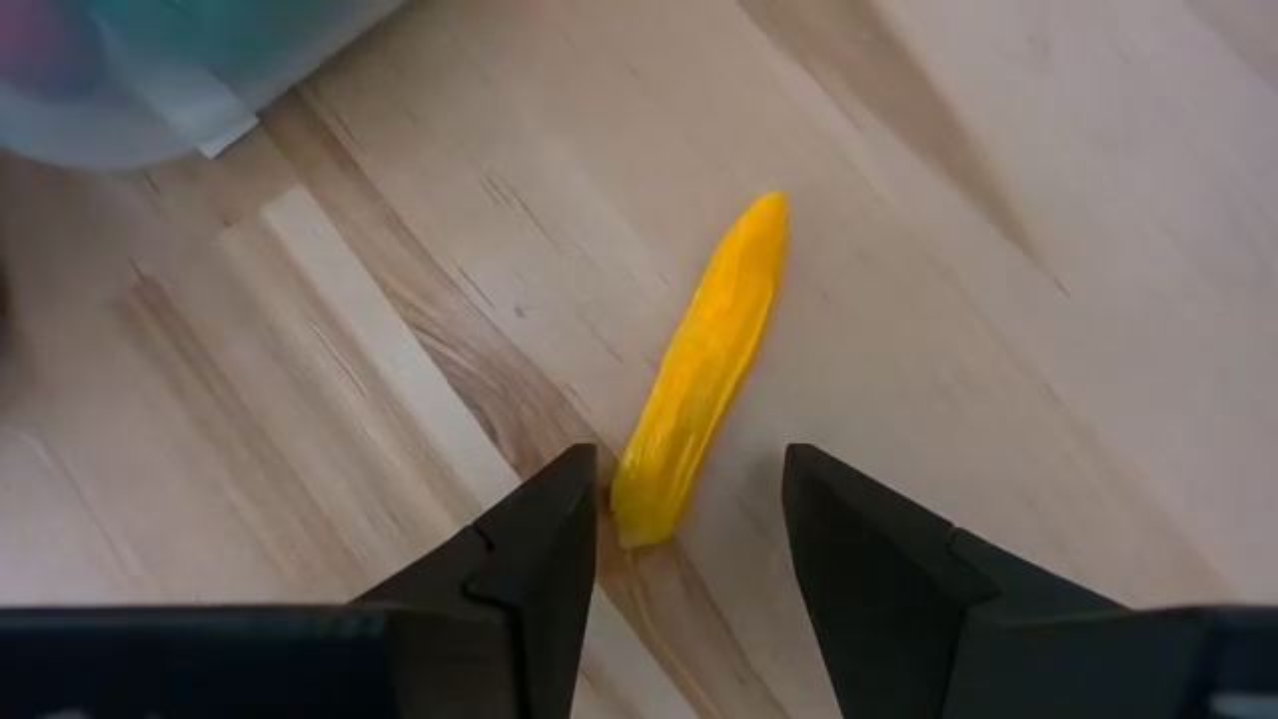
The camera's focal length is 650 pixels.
1. wondering how long the yellow-orange stick is
Measure in centimetres. Round it. Use a full sentence.
At full length, the yellow-orange stick measures close to 7 centimeters.
2. Does a 3 centimeters opening suffice to grasp the yellow-orange stick across its width? Answer yes or no.
Yes
3. Tell me how far into the scene the yellow-orange stick sits, measured from the camera. Measure in centimetres. Round it. Use a full sentence.
Looking through the camera, the yellow-orange stick is about 11 centimeters away.
